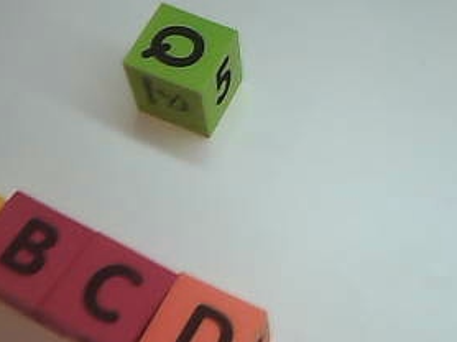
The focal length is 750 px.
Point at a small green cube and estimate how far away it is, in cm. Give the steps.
Position in the image: (184, 66)
Opposite edges: (132, 47), (237, 90)
Size in the image = √((237 − 132)² + (90 − 47)²) = 113 px
True size ≈ 7.2 cm
Depth = focal length × true size ÷ size in the image = 750 × 7.2 ÷ 113 = 47.8 cm
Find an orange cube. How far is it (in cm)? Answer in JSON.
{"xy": [204, 337], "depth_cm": 37.3}
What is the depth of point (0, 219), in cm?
39.5
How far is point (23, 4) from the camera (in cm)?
51.6
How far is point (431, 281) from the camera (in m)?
0.443
